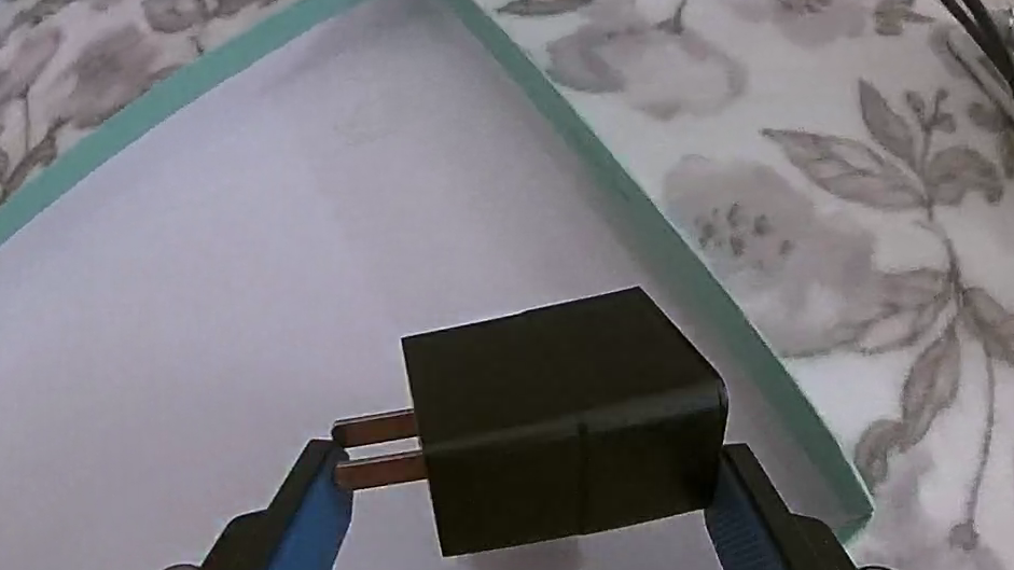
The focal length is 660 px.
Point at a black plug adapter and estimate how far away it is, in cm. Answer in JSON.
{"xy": [577, 418], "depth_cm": 9.9}
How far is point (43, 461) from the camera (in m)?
0.18
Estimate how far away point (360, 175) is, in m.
0.21
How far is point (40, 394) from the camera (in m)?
0.19
